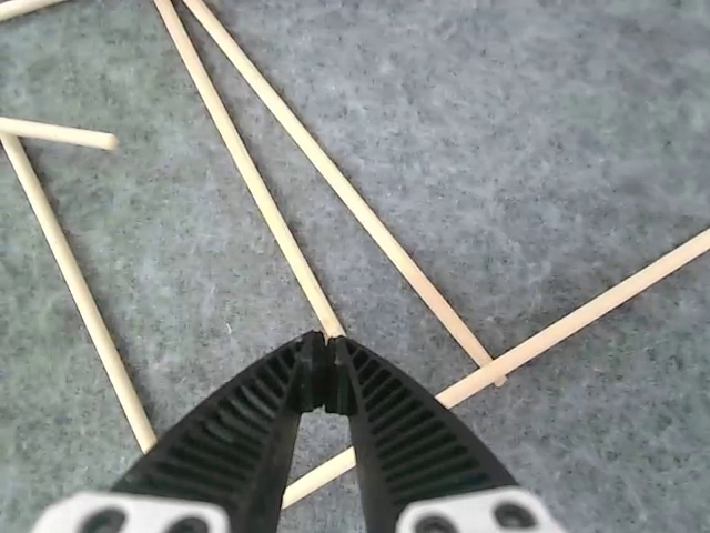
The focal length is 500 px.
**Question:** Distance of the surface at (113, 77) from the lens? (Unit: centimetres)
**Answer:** 19.1

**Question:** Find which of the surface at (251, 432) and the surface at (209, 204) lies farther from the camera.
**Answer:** surface at (209, 204)

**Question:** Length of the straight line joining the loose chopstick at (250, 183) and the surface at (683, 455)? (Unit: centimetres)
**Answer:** 16.8

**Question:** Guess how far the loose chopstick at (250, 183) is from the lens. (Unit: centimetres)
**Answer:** 17.8

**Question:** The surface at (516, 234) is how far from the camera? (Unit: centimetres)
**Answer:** 17.0

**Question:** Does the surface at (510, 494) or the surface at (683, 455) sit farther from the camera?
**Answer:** surface at (683, 455)

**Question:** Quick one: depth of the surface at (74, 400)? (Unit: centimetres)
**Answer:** 17.8

